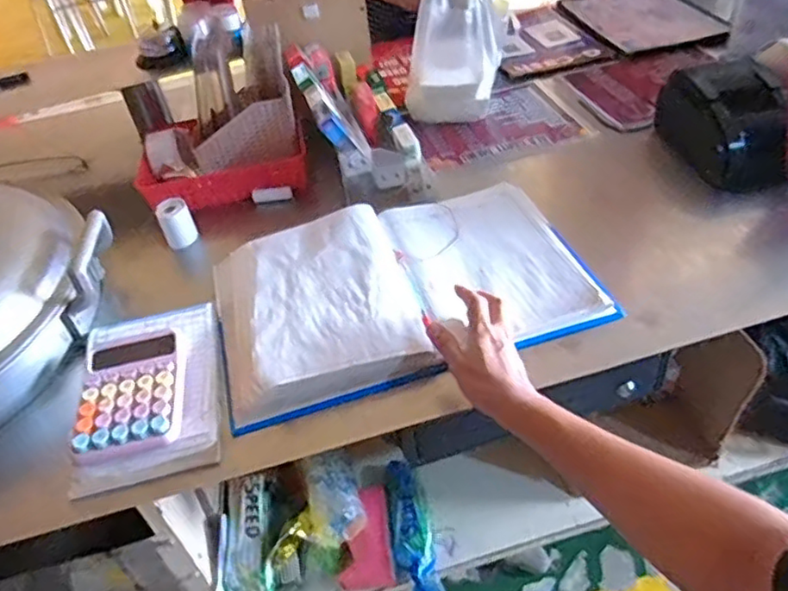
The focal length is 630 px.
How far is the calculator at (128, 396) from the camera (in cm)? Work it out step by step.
Edge pixels: (95, 331), (95, 464)
Real span ≈ 14.3 cm
Span in pixels = 464 − 331 = 133 px
Depth = focal length × real span ÷ span in pixels = 630 × 14.3 ÷ 133 = 67.7 cm
